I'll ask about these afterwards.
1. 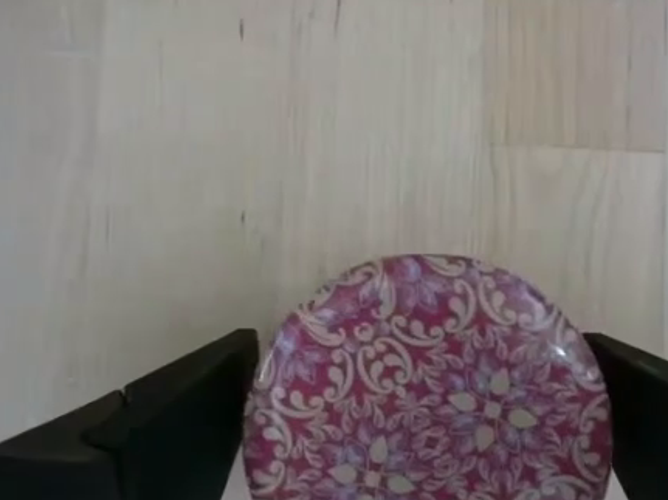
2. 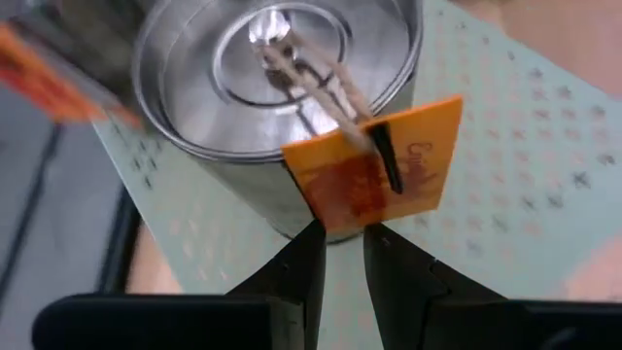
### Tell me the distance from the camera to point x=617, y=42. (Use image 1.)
~12.3 centimetres.

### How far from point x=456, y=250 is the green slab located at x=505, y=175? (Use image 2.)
~4.2 centimetres.

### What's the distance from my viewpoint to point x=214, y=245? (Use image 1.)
~12.4 centimetres.

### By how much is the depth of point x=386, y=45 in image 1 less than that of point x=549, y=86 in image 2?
2.6 centimetres.

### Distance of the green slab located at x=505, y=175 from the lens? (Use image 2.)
~14.0 centimetres.

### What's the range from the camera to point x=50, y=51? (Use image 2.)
~11.9 centimetres.

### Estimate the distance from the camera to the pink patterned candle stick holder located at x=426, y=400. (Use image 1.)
~7.9 centimetres.

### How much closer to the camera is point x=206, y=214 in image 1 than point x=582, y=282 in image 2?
10.8 centimetres.

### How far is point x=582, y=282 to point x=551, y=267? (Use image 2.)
~15.8 centimetres.

